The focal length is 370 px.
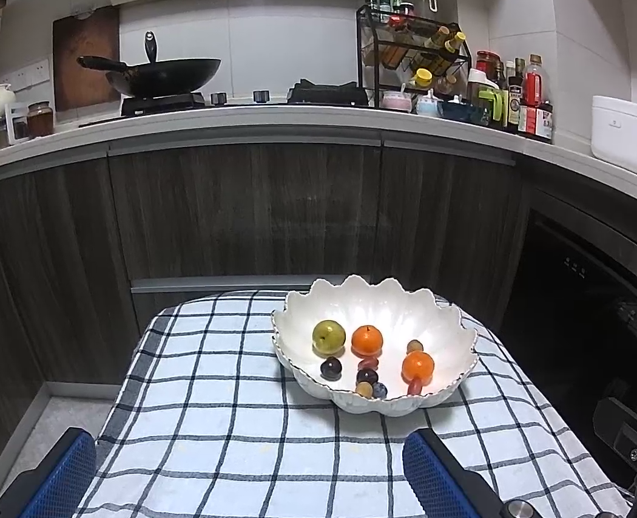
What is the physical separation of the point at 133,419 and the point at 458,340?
0.451 metres

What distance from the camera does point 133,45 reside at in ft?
3.491

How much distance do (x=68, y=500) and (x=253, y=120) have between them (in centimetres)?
73.4

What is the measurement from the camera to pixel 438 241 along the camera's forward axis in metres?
0.891

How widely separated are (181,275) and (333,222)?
378 mm

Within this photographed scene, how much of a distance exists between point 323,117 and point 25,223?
74.8cm

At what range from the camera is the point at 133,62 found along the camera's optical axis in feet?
3.580

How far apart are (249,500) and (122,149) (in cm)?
72.1

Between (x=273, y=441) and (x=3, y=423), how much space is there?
33.75 inches

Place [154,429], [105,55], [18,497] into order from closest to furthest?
[18,497], [154,429], [105,55]

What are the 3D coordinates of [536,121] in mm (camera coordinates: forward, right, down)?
(839, 599, -390)

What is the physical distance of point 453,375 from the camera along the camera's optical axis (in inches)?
17.98

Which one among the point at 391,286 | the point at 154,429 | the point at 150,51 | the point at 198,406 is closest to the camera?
the point at 154,429

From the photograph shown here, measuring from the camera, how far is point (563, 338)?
70.8cm

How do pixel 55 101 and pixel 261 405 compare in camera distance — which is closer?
pixel 261 405

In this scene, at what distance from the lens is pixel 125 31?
40.75 inches

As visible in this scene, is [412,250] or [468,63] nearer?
[412,250]

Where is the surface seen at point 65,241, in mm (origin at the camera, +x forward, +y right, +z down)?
(757, -602, -66)

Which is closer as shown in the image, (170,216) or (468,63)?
(170,216)

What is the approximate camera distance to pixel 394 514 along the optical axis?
11.57 inches

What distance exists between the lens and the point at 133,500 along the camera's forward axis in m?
0.264

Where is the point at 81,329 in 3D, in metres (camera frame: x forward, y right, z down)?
(0.853, -0.639, 0.174)

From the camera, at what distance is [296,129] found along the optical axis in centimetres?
75.0
